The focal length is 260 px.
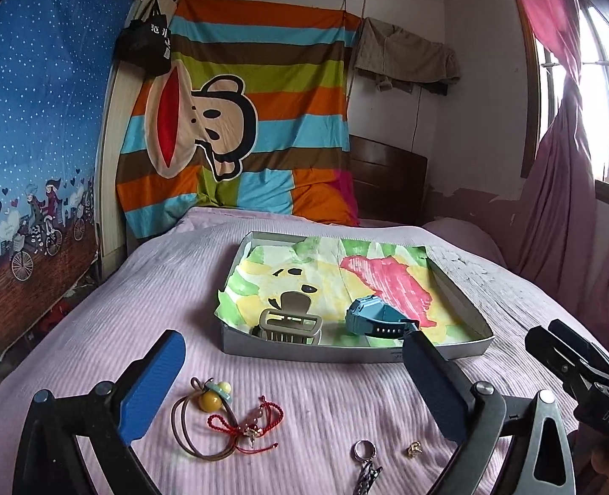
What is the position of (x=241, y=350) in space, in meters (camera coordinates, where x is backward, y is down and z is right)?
(-0.229, 0.097, -0.059)

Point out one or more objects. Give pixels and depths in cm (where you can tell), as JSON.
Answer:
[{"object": "pink bed cover", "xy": [298, 392], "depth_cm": 20.3}, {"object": "red cord bracelet", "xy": [252, 423]}, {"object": "shallow grey tray", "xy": [340, 351], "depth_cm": 23.4}, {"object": "small gold ring", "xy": [414, 449]}, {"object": "dark chain", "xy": [362, 488]}, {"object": "blue watch", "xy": [372, 324], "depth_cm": 26.1}]

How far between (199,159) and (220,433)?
4.126 ft

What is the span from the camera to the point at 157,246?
468 mm

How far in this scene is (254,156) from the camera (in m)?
1.36

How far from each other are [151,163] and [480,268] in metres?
1.38

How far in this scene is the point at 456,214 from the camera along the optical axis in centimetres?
142.6

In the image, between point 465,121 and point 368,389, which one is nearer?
point 368,389

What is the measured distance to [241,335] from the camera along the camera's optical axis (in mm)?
222

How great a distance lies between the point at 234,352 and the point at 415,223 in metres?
1.82

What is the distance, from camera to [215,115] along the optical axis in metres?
1.28

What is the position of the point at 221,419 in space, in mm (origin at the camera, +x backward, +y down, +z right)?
(-148, 120, -57)

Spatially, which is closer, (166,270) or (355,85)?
(166,270)

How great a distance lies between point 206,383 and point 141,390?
0.14 meters

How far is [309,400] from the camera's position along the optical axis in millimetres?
196

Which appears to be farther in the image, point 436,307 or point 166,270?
point 436,307

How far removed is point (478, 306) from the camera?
373mm

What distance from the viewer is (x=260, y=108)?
4.519ft
